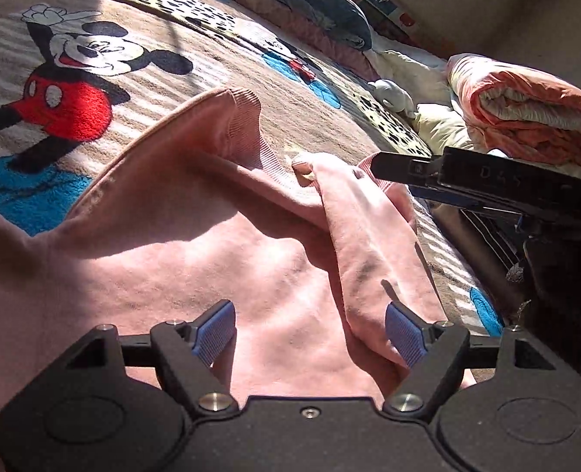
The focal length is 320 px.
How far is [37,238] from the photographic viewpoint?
0.333 feet

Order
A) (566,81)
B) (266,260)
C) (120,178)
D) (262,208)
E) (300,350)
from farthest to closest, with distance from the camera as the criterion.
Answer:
(566,81)
(262,208)
(266,260)
(300,350)
(120,178)

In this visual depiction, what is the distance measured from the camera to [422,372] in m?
0.069

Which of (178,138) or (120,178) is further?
(178,138)

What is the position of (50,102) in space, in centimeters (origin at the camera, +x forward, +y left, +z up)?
(16.4, 17.0, 9.1)

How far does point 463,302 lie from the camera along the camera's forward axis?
1.136 ft

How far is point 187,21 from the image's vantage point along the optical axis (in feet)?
1.413

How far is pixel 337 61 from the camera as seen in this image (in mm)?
1050

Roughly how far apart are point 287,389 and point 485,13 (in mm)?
2124

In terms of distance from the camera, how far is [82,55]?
22.2 cm

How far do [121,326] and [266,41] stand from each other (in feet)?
2.404

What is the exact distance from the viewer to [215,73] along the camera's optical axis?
34.5cm

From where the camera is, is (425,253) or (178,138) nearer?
(178,138)

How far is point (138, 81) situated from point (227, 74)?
0.146 metres

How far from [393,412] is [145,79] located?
305 millimetres

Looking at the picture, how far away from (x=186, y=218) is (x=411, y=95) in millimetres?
1212

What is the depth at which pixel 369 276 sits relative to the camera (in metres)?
0.198

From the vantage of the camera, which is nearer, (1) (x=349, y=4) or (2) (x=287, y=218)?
(2) (x=287, y=218)

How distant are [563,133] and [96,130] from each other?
3.703 feet

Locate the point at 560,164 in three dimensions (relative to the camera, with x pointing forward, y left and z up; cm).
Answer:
(70.1, -81.0, 21.6)

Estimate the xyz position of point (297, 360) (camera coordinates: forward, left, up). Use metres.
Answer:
(0.161, -0.003, -0.065)

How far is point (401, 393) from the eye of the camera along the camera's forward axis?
61 millimetres

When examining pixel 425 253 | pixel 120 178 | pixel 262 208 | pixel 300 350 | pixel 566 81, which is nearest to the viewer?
pixel 120 178
